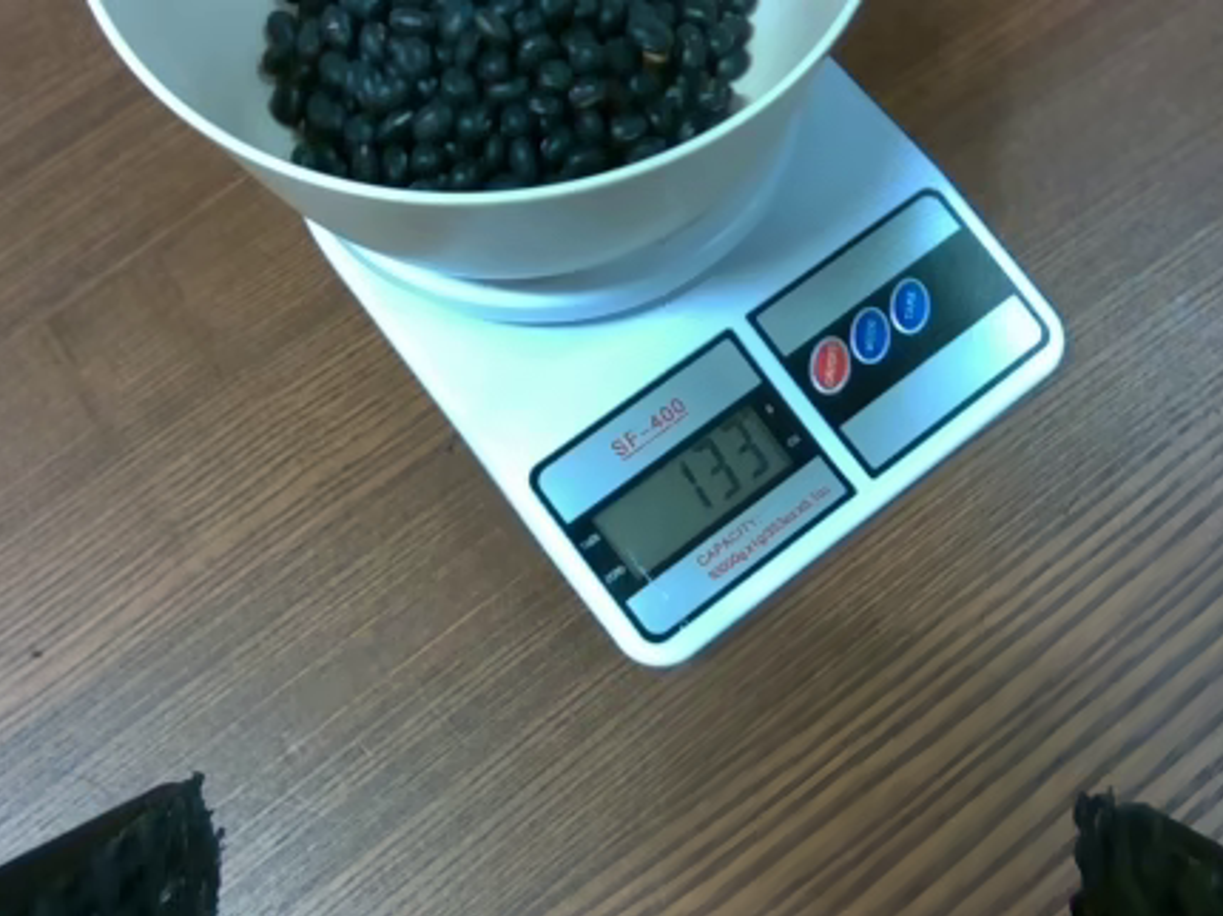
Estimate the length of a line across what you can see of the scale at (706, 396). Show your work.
Physical span ≈ 15.1 cm
Edges: (481, 459), (903, 131)
Span in pixels = sqrt((903 - 481)^2 + (459 - 131)^2) = 534 px
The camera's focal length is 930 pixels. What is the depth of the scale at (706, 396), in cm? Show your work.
Distance = focal length * physical span / span in pixels = 930 * 15.1 / 534 = 26.3 cm
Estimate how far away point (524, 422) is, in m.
0.24
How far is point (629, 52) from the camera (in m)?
0.23
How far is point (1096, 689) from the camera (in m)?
0.25
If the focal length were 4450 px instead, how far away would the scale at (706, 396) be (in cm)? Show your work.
Distance = focal length * physical span / span in pixels = 4450 * 15.1 / 534 = 125.8 cm
